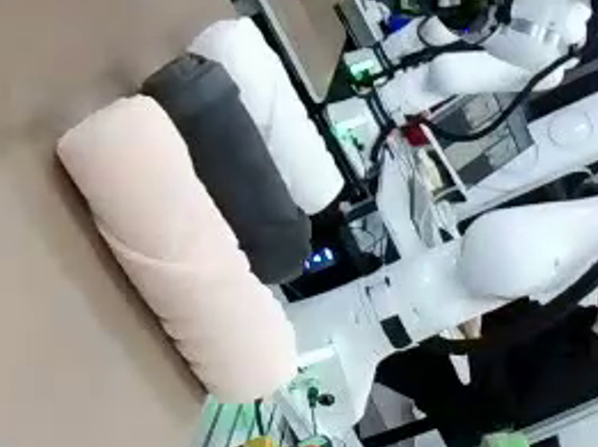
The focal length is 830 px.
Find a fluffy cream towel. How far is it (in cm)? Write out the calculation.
Position in the image: (127, 157)
Opposite edges: (98, 113), (264, 393)
Apparent size = sqrt((264 - 98)**2 + (393 - 113)**2) = 326 px
Real size ~ 21.4 cm
Distance = focal length * real size / apparent size = 830 * 21.4 / 326 = 54.5 cm
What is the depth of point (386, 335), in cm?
104.6
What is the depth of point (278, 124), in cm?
83.0
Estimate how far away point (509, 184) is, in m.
3.839
